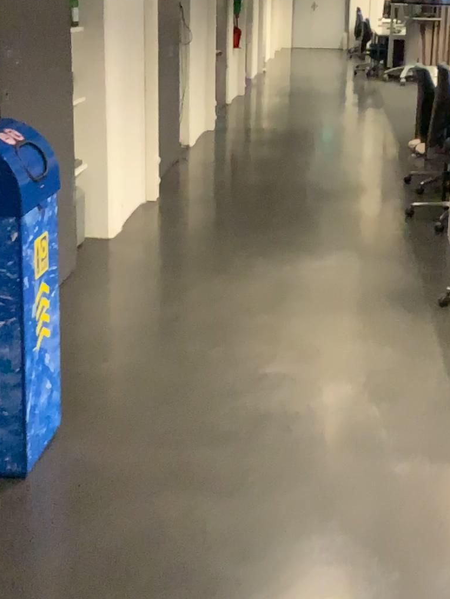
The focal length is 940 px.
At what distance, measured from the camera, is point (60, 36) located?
4.34 meters

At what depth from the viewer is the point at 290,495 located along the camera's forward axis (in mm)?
2959

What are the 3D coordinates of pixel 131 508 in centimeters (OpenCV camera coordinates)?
(-27, 61, 288)

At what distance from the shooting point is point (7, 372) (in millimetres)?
2968

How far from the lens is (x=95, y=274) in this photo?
16.4 feet

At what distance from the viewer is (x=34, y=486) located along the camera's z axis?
9.86ft

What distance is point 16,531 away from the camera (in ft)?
9.11

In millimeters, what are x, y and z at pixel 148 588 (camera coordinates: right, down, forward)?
(-192, 735, 2529)

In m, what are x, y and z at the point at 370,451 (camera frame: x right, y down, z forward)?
(0.49, 0.51, 3.22)

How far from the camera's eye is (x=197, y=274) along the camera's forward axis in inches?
197

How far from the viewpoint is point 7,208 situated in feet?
9.30

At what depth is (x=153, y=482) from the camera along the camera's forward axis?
3.03m
